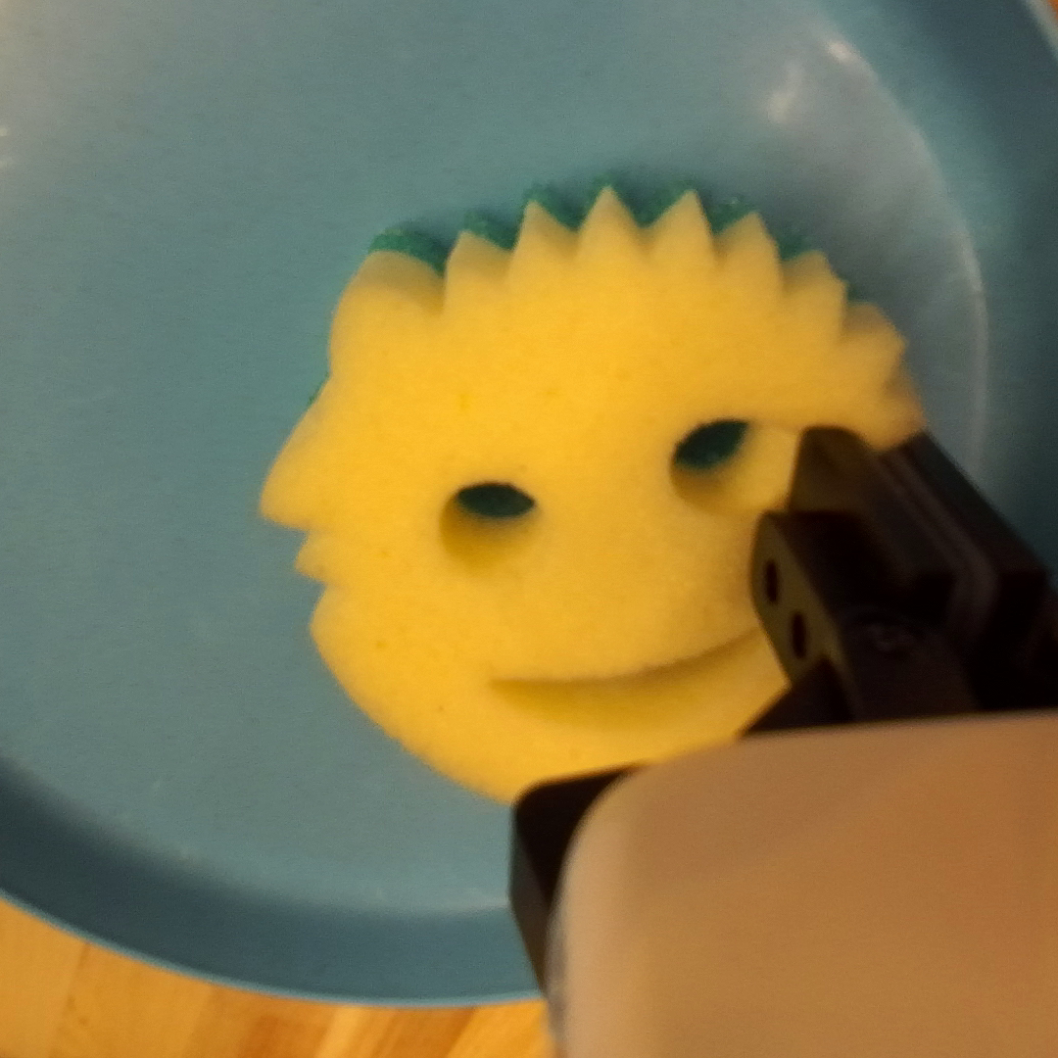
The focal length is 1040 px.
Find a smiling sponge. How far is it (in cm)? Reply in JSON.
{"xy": [532, 471], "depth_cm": 15.2}
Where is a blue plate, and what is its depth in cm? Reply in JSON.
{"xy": [10, 215], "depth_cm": 17.2}
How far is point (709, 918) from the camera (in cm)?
6.5
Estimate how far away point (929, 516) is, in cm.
12.7
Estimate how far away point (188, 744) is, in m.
0.23
